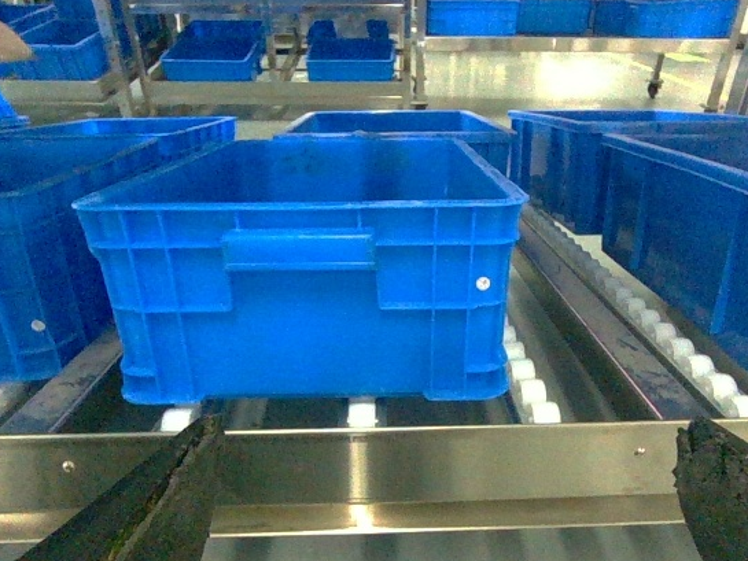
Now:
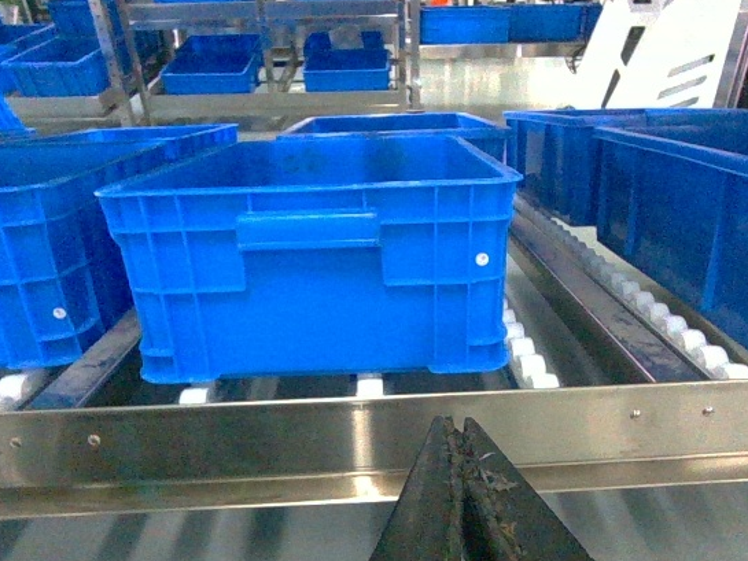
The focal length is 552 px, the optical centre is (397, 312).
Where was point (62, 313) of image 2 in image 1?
[41, 326]
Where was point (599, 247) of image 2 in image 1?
[603, 258]
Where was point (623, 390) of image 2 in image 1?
[628, 427]
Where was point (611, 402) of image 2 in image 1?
[614, 439]
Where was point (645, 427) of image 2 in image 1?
[650, 464]
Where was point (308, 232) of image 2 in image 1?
[298, 253]
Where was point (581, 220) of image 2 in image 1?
[585, 228]
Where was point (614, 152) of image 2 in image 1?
[622, 161]
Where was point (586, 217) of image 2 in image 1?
[591, 225]
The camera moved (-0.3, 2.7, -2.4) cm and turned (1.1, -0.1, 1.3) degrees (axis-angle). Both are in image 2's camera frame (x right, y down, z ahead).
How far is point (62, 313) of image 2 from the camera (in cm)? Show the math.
In image 1: (41, 326)
Lens distortion: small
With the camera's turn undone = (41, 326) rotated by (-1.1, 0.1, -1.3) degrees = (43, 345)
Disparity in y = 345 − 313 = 32 px
Pixels from centre = 345 − 312 = 33 px
Depth = (focal length × move down − pixels from centre × move ahead) / disparity = (552 × 2.7 − 33 × (-2.4)) / 32 = (1490.4 − (-79.2)) / 32 = 1569.6 / 32 = 49.0 cm
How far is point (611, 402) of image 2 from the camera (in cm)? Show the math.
In image 1: (614, 439)
Lens distortion: small
With the camera's turn undone = (614, 439) rotated by (-1.1, 0.1, -1.3) degrees = (619, 445)
Disparity in y = 445 − 402 = 43 px
Pixels from centre = 445 − 312 = 133 px
Depth = (focal length × move down − pixels from centre × move ahead) / disparity = (552 × 2.7 − 133 × (-2.4)) / 43 = (1490.4 − (-319.2)) / 43 = 1809.6 / 43 = 42.1 cm
